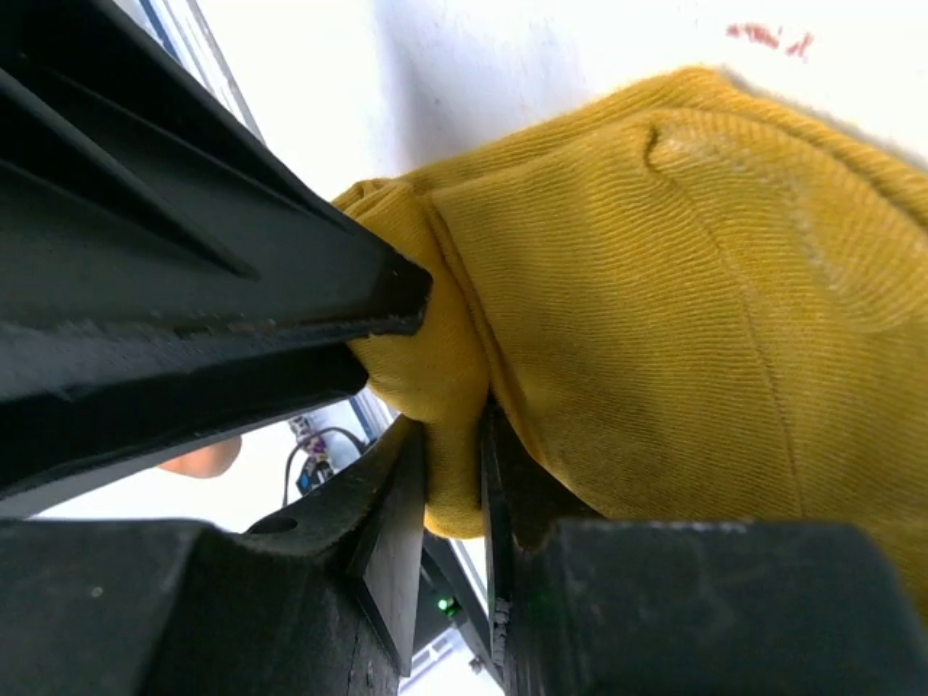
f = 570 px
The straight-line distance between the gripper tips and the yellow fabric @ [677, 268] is 8.5 cm.
